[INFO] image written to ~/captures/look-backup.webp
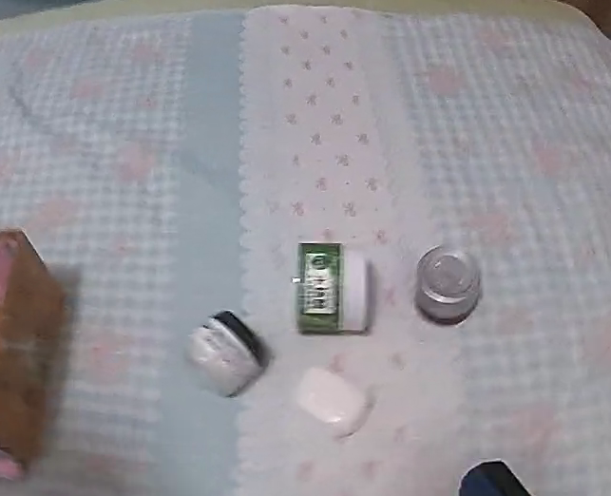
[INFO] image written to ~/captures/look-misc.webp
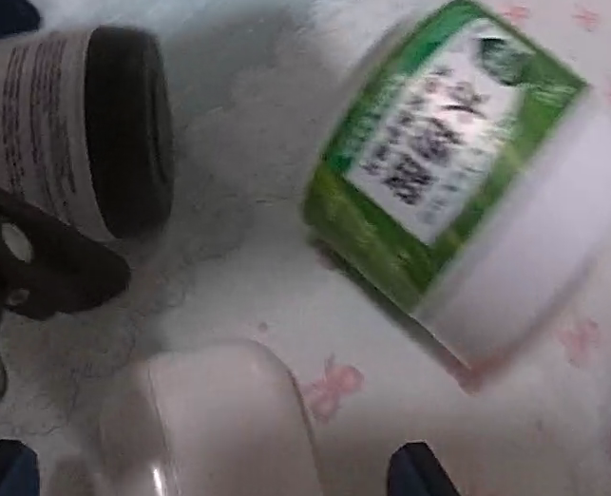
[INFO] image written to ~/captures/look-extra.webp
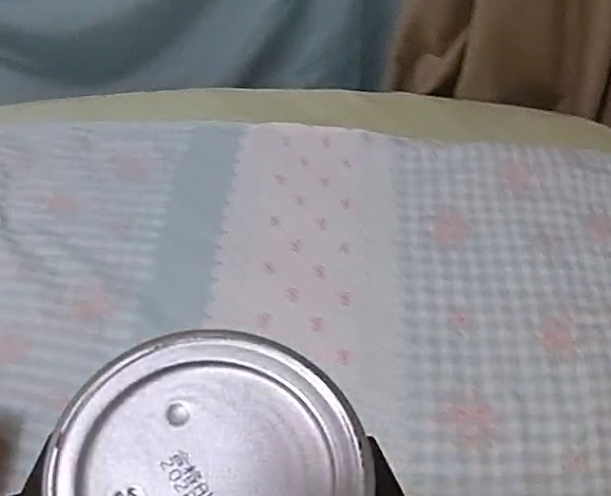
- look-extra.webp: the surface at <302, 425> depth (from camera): 9.2 cm
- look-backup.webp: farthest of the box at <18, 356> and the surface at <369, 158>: the surface at <369, 158>
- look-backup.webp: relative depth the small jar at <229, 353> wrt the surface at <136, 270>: -7.1 cm
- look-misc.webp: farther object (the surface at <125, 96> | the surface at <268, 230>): the surface at <268, 230>
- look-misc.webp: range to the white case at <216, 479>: 11.2 cm
